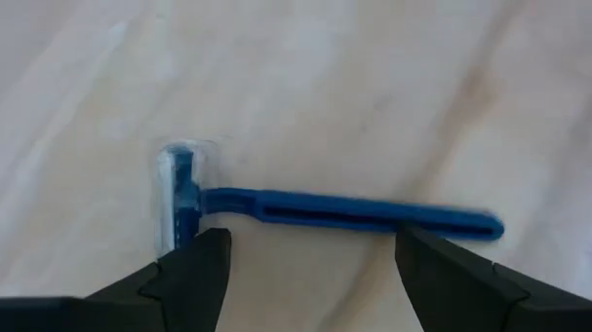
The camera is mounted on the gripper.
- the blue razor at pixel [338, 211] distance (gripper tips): 1.2 centimetres
